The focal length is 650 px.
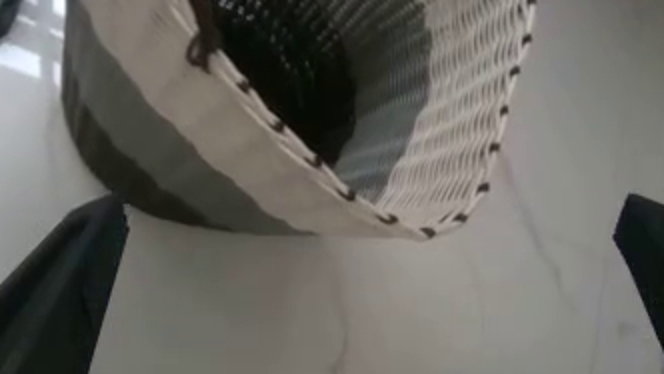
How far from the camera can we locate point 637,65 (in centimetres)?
129.8

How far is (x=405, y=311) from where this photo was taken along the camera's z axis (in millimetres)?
980

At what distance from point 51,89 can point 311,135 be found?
0.34 metres

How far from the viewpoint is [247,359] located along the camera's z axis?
86.1cm

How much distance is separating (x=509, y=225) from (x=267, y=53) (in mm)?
506

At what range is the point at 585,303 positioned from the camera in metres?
1.14

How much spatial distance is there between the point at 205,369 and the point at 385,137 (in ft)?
1.27

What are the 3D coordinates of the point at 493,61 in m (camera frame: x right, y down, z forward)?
(0.145, -0.114, 0.598)

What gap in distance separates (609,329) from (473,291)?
300mm

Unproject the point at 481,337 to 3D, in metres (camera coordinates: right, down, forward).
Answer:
(0.238, 0.241, 1.031)

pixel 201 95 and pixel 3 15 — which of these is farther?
pixel 3 15

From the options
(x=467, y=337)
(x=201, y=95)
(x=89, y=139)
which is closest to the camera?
(x=201, y=95)

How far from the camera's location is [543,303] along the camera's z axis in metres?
1.10

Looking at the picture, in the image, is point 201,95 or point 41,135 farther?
point 41,135

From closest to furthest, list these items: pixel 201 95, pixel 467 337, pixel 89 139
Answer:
1. pixel 201 95
2. pixel 89 139
3. pixel 467 337

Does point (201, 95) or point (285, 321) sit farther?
point (285, 321)

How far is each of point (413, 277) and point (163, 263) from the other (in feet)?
1.26

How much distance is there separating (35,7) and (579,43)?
36.81 inches

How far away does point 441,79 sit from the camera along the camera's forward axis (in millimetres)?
676

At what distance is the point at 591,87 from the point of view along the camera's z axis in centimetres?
123.1

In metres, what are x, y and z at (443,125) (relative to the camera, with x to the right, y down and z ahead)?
(0.106, -0.059, 0.631)

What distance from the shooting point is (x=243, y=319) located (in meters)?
0.87

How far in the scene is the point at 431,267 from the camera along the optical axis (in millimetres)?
1013
